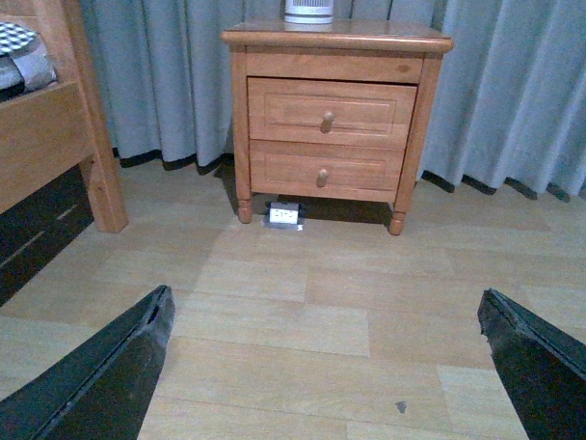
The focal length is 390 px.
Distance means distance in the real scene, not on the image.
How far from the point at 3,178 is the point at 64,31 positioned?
1.055 feet

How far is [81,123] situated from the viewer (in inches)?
32.77

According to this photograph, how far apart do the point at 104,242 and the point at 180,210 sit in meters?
0.231

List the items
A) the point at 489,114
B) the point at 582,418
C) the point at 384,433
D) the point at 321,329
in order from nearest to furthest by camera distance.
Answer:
1. the point at 582,418
2. the point at 384,433
3. the point at 321,329
4. the point at 489,114

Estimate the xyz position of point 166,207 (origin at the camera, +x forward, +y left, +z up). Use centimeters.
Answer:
(116.4, 38.4, 3.6)

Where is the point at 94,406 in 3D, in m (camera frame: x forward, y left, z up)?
(0.068, 0.036, -0.034)

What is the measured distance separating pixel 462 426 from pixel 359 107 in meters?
0.640

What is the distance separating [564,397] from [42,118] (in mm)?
863

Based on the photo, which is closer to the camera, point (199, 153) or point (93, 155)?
point (93, 155)

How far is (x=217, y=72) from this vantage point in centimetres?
110.9

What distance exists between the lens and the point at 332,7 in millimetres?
926

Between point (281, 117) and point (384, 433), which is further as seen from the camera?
point (281, 117)

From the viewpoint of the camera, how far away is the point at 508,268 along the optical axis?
944 millimetres

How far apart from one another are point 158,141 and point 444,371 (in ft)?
3.658

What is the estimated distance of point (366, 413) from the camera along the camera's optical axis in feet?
2.017

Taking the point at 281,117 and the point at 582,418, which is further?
the point at 281,117

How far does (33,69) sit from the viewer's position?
730 millimetres

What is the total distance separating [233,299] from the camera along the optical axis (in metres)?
0.828

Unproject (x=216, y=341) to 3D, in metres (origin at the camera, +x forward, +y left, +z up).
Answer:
(0.728, 0.146, -0.230)

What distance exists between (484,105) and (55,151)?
3.632 feet

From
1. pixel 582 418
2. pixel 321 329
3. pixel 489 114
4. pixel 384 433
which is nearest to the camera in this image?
pixel 582 418

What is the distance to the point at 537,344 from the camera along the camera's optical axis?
3.16 inches

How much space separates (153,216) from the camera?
1.120 meters
